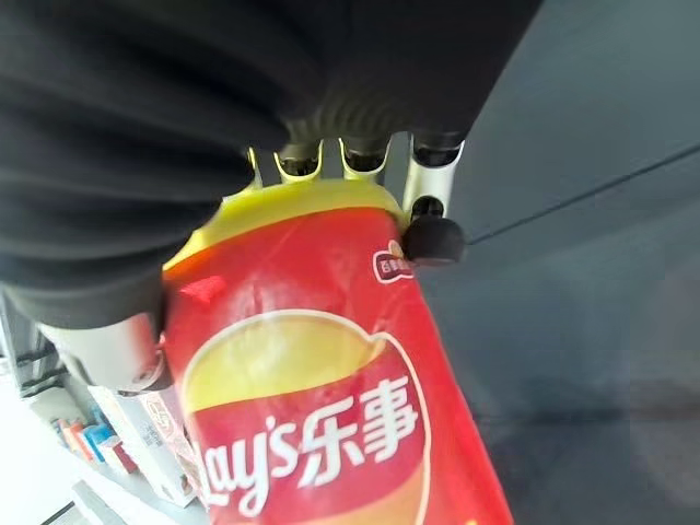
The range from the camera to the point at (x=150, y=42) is 4.3 cm.
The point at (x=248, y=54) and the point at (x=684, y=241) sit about 38.1 cm from each other.
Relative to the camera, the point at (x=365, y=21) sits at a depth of 5.6 cm.
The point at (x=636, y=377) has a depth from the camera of 34.1 cm.
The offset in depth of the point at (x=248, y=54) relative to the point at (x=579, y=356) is -31.8 cm.
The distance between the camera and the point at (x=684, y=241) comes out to 28.3 cm.
